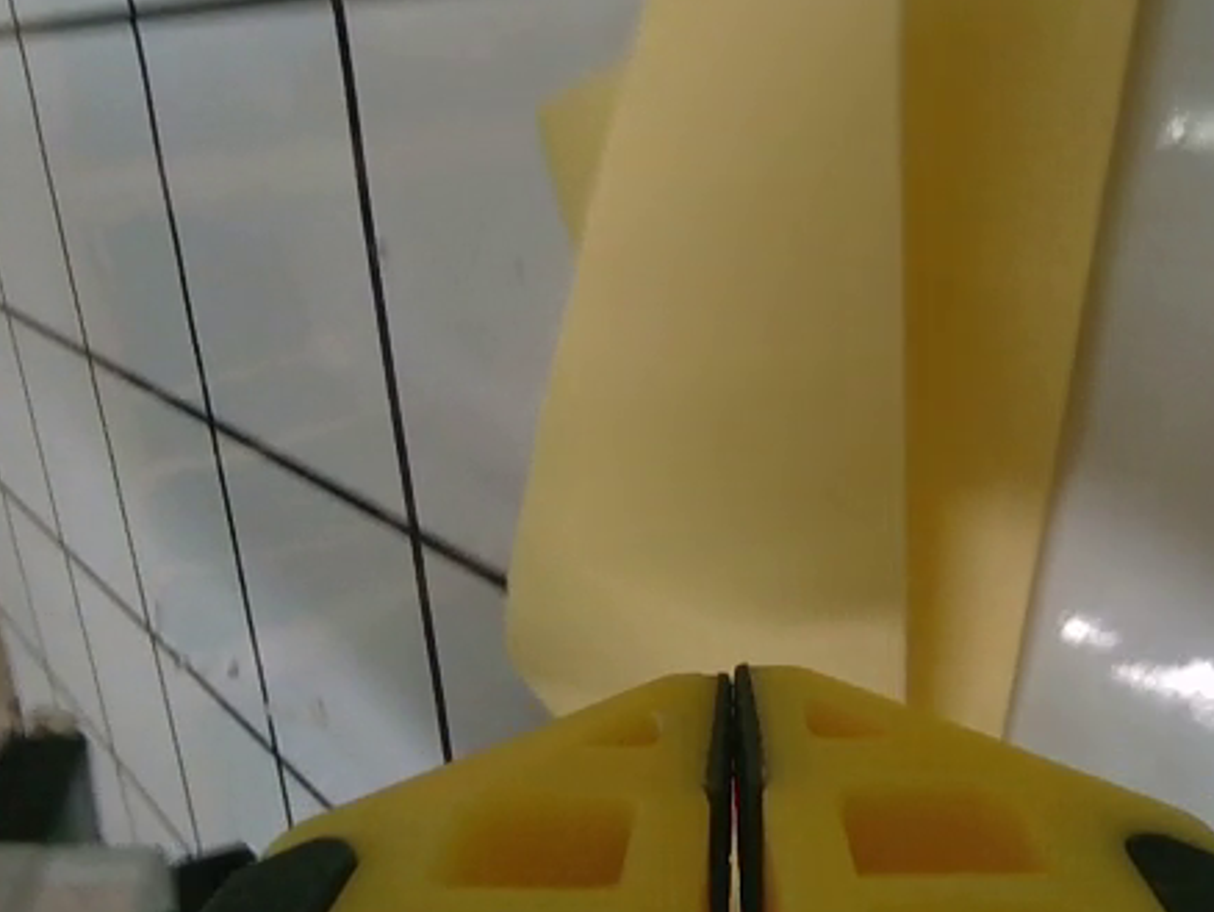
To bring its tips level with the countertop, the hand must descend 35 mm.
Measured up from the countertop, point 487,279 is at 0 mm.
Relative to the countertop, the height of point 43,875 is 80 mm.
